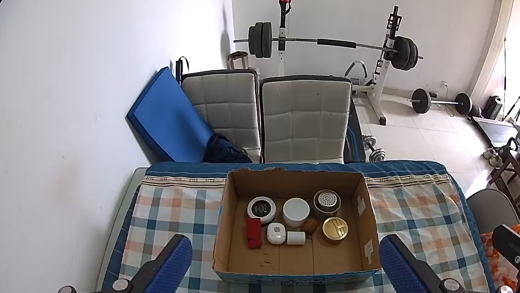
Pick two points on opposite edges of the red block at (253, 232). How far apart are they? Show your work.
Actual span ≈ 7.1 cm
Opposite edges: (253, 218), (254, 248)
Span in the image = √((254 - 253)² + (248 - 218)²) = 30 px
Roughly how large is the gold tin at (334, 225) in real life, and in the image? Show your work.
Actual span ≈ 6.7 cm
Opposite edges: (334, 216), (334, 244)
Span in the image = 244 - 216 = 28 px
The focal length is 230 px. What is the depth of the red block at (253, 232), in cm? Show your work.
Distance = focal length × actual span / span in the image = 230 × 7.1 / 30 = 54.4 cm
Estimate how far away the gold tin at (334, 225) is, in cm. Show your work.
Distance = focal length × actual span / span in the image = 230 × 6.7 / 28 = 55.0 cm
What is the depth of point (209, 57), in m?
1.371
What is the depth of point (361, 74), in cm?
222.1
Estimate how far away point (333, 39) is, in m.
1.931
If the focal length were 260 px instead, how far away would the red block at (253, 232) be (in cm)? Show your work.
Distance = focal length × actual span / span in the image = 260 × 7.1 / 30 = 61.5 cm
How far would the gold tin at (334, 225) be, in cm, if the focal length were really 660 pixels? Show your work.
Distance = focal length × actual span / span in the image = 660 × 6.7 / 28 = 157.9 cm
